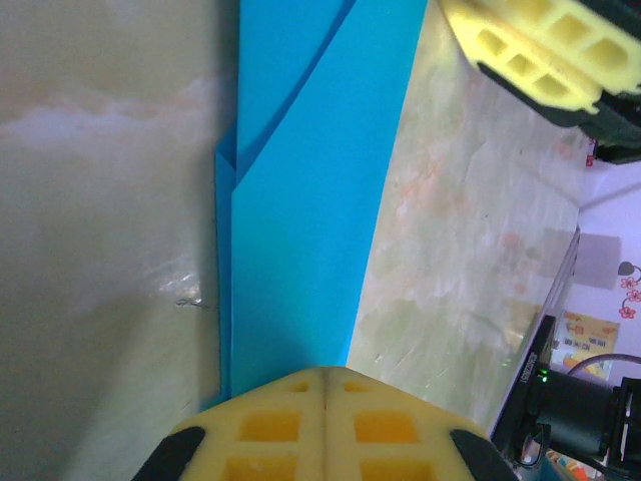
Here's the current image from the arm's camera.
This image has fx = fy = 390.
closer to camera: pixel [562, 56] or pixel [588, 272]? pixel [562, 56]
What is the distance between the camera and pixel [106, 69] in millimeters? 51 millimeters
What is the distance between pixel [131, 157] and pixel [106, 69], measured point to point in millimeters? 12 millimeters
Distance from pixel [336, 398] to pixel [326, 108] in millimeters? 56 millimeters
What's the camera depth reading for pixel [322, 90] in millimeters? 76 millimeters
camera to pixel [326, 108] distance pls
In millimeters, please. 77 millimeters
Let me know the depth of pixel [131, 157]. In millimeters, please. 55 millimeters
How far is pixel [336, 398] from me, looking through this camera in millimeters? 74 millimeters
